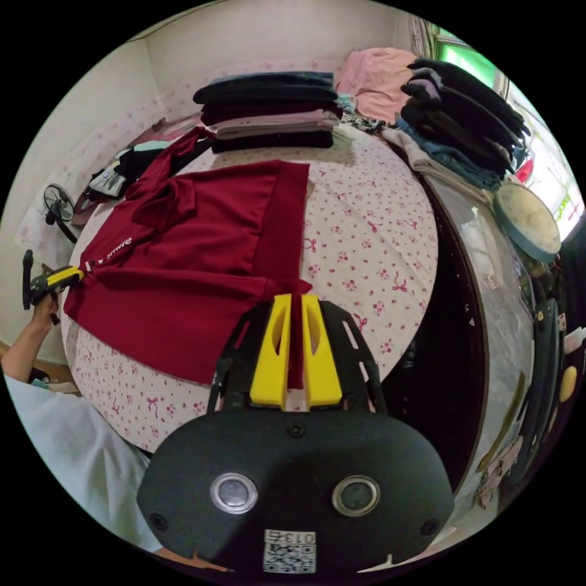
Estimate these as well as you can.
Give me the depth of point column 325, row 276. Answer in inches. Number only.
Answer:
9.0
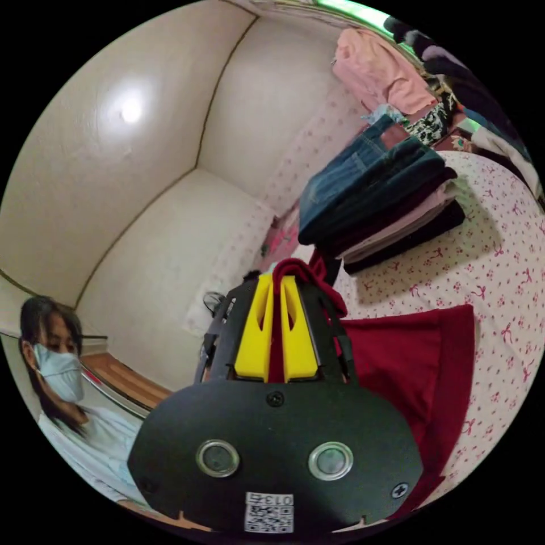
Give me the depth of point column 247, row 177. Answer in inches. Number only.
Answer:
105.7
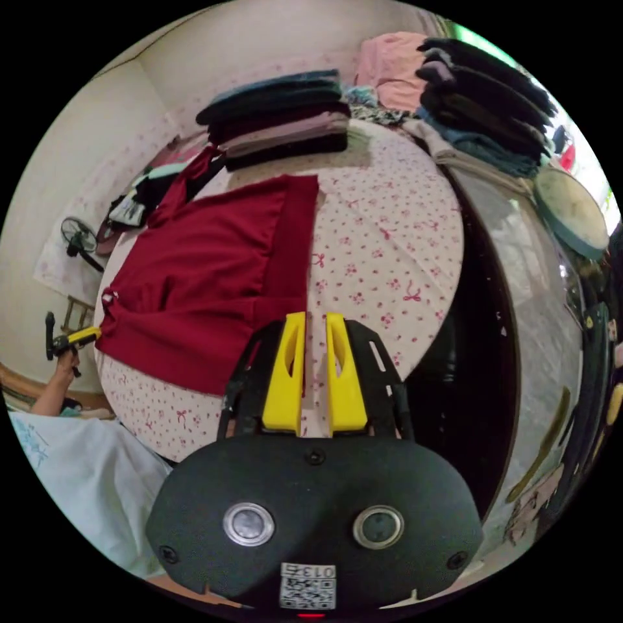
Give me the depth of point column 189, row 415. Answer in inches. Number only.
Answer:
8.9
